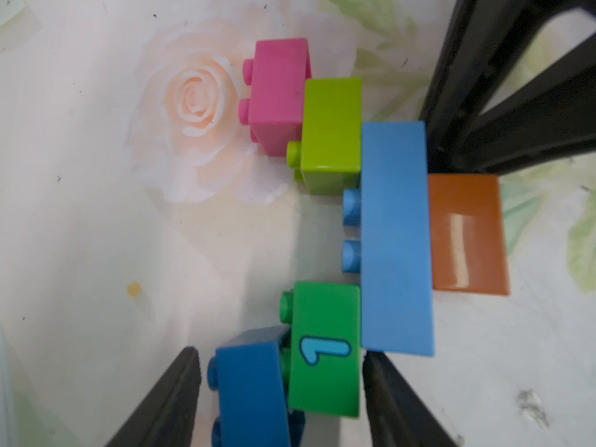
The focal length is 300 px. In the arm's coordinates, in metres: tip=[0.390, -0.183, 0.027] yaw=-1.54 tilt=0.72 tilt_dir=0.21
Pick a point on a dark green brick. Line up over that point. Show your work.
Dark green brick: at (324, 348)
Spot straight below the gripper: (284, 364)
Error right in the image ≈ 0.013 m
Error up in the image ≈ 0.007 m
Image right, in the arm's axes = (cos(yaw), sin(yaw)) = (cos(-1.54), sin(-1.54)) = (0.031, -1.000)
Image up, in the arm's axes = (-sin(yaw), cos(yaw)) = (1.000, 0.031)
Move = error right × image right + error up × image up = 0.013 × (0.031, -1.000) + 0.007 × (1.000, 0.031) = (0.007, -0.013) m
New position = tip + move = (0.390, -0.183) + (0.007, -0.013) = (0.397, -0.196) m
Distance to move = √(0.007² + (-0.013)²) = 0.015 m
Already lined up (within 0.02 m)? 0.015 < 0.02, so yes
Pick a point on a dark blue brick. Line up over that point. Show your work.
Dark blue brick: at (251, 400)
Spot straight below the gripper: (284, 364)
Error right in the image ≈ -0.008 m
Error up in the image ≈ -0.008 m
Image right, in the arm's axes = (cos(yaw), sin(yaw)) = (cos(-1.54), sin(-1.54)) = (0.031, -1.000)
Image up, in the arm's axes = (-sin(yaw), cos(yaw)) = (1.000, 0.031)
Move = error right × image right + error up × image up = -0.008 × (0.031, -1.000) + (-0.008) × (1.000, 0.031) = (-0.008, 0.008) m
New position = tip + move = (0.390, -0.183) + (-0.008, 0.008) = (0.382, -0.175) m
Distance to move = √((-0.008)² + 0.008²) = 0.011 m
Already lined up (within 0.02 m)? 0.011 < 0.02, so yes
